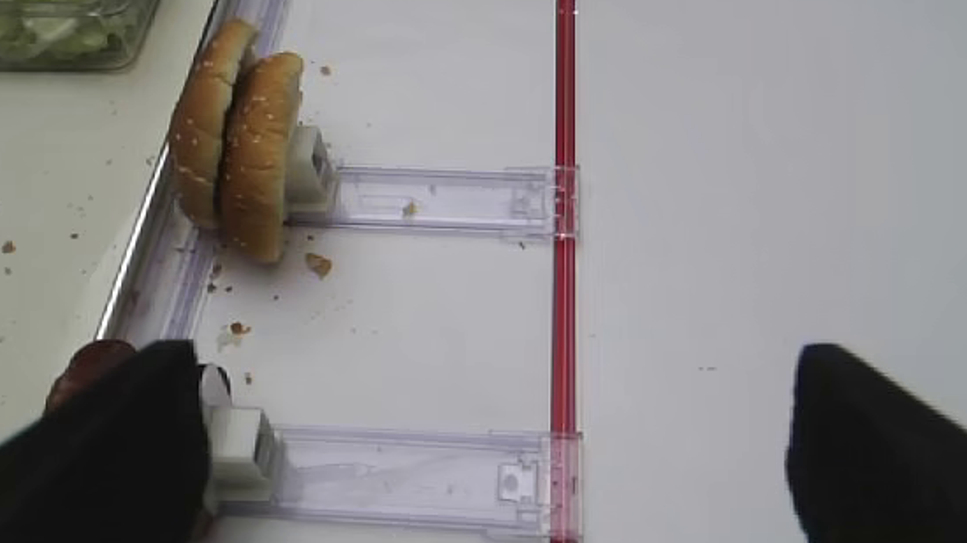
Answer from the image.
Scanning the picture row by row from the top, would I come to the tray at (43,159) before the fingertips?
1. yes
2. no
1.
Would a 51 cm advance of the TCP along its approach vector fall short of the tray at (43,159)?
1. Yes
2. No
2.
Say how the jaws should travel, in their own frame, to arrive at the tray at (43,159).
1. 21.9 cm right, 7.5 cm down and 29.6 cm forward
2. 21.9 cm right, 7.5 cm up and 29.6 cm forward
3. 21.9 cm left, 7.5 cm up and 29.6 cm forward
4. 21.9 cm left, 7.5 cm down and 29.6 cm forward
4.
